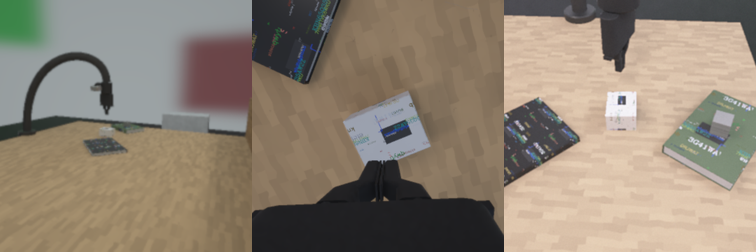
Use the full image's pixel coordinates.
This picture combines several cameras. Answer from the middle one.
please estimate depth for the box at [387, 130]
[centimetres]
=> Around 20.4 centimetres.
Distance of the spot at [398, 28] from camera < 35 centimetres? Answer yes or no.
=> yes
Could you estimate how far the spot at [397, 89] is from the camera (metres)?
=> The spot at [397, 89] sits about 0.231 metres away.
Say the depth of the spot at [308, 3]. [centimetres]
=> 20.8 centimetres or so.
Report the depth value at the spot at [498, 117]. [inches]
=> About 9.0 inches.
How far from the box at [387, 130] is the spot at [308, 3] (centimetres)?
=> Roughly 13.4 centimetres in a straight line.
